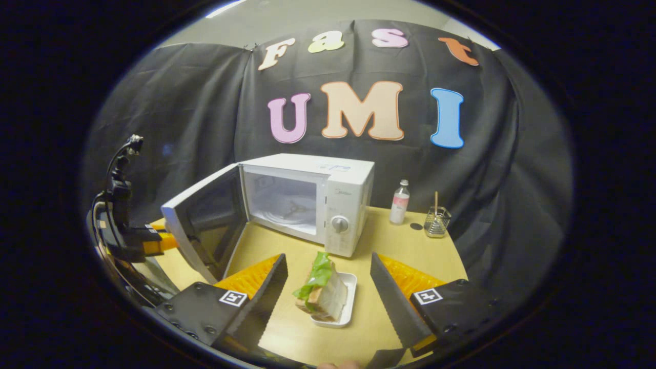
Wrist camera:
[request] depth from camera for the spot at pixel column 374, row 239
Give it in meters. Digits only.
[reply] 0.522
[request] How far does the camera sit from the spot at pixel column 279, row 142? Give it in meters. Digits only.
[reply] 0.856
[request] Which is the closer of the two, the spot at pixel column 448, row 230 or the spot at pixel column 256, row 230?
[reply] spot at pixel column 256, row 230
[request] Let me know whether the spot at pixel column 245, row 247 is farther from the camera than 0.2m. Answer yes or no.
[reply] Yes.
